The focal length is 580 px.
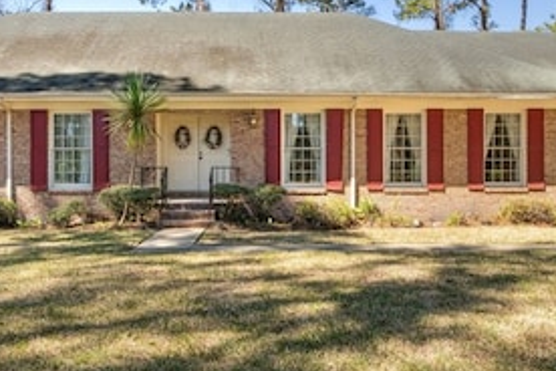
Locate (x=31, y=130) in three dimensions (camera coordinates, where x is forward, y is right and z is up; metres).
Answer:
(12.89, -5.55, 1.27)

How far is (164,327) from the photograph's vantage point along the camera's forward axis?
5.26 meters

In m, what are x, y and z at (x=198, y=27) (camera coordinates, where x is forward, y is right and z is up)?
(16.18, -2.27, 4.52)

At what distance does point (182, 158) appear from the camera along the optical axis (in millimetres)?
13850

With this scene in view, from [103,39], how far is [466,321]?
13.0 m

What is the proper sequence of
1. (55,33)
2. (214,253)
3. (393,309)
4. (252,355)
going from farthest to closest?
(55,33)
(214,253)
(393,309)
(252,355)

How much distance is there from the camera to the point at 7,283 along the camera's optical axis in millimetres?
6830

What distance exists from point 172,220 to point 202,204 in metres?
0.82

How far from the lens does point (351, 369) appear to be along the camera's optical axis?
4.28 m

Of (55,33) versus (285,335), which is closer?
(285,335)

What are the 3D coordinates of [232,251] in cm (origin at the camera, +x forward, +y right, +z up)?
(920, -72, -102)

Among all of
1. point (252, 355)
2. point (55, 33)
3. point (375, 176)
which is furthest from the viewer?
point (55, 33)

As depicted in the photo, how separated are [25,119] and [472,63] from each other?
10773mm

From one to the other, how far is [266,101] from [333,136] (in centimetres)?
168

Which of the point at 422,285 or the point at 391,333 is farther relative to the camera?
the point at 422,285

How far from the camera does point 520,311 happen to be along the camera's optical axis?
223 inches

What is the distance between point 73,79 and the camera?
43.5 ft

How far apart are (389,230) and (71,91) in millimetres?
7475

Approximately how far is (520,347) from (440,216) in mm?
8595

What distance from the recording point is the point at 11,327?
207 inches

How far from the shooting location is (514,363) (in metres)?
4.39

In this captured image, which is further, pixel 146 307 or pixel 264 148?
pixel 264 148

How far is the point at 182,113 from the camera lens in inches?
542
